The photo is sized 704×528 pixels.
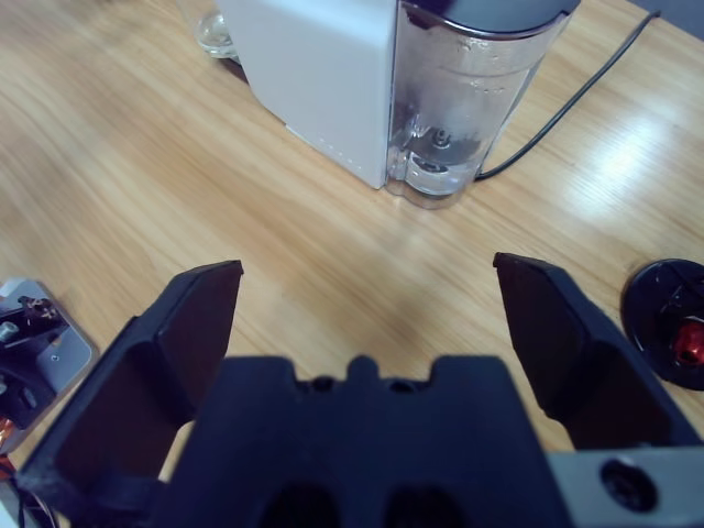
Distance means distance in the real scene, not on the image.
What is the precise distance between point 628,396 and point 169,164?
392 mm

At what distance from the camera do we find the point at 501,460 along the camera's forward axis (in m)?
0.043

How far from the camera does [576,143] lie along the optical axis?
32.9 cm

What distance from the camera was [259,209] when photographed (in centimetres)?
31.4

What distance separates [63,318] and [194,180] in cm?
16.7

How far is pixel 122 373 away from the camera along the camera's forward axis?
66 mm

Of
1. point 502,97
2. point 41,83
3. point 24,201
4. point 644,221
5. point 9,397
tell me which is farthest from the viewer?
point 41,83

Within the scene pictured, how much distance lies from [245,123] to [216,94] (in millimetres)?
57

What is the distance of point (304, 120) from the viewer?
1.002 ft

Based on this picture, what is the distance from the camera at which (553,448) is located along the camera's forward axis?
231mm

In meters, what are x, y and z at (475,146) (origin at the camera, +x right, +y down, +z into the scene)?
(0.083, -0.096, 0.235)

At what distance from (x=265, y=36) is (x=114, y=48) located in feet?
0.932

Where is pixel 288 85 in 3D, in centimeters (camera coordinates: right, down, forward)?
(-6.2, -16.6, 27.8)

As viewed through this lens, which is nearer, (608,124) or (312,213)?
(312,213)

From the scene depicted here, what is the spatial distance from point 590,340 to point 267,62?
0.307 meters

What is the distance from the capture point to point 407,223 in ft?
1.004

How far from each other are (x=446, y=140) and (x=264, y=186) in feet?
0.594

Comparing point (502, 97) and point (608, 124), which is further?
point (608, 124)

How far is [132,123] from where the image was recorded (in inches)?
13.76

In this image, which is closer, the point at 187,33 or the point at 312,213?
the point at 312,213

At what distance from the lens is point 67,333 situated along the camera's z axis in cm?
27.1

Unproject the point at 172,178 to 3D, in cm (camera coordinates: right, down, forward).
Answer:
(-19.0, -10.1, 32.7)

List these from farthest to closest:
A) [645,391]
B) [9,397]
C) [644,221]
[644,221]
[9,397]
[645,391]
